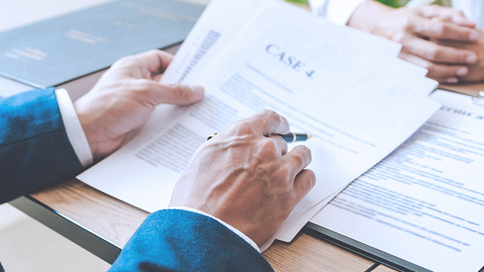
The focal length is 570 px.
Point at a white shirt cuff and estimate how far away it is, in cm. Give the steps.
Pixel: (222, 223)
Endpoints: (167, 207), (260, 249)
Size in the image = sqrt((260 - 167)^2 + (249 - 207)^2) = 102 px
Actual size ≈ 8.8 cm
Depth = focal length * actual size / size in the image = 570 * 8.8 / 102 = 49.2 cm
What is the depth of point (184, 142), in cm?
65.3
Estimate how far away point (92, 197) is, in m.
0.598
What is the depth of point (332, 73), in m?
0.685
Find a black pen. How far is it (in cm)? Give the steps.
Pixel: (285, 137)
Endpoints: (208, 136), (311, 136)
Size in the image = 311 - 208 = 103 px
Actual size ≈ 11.1 cm
Depth = focal length * actual size / size in the image = 570 * 11.1 / 103 = 61.4 cm
